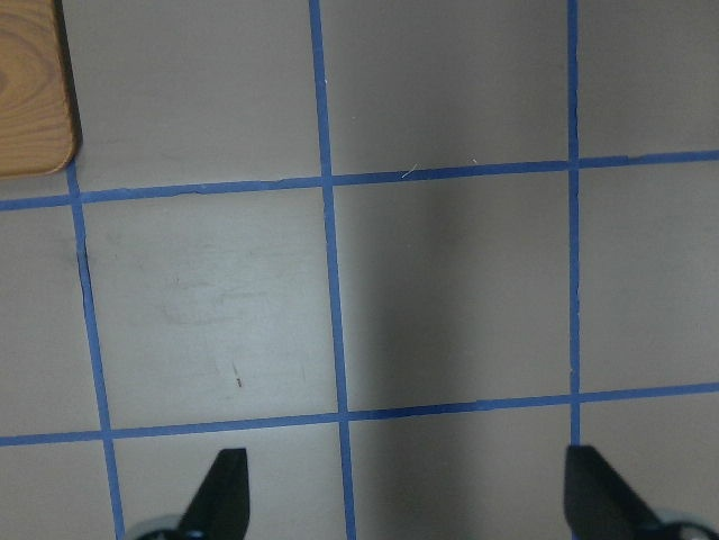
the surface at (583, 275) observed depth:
520 mm.
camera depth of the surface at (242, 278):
510 mm.
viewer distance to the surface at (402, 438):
537 mm.
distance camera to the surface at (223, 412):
527 mm.
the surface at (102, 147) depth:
490 mm.
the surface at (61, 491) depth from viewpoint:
533 mm.
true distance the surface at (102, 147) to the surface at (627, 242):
517 mm.
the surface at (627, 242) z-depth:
518 mm.
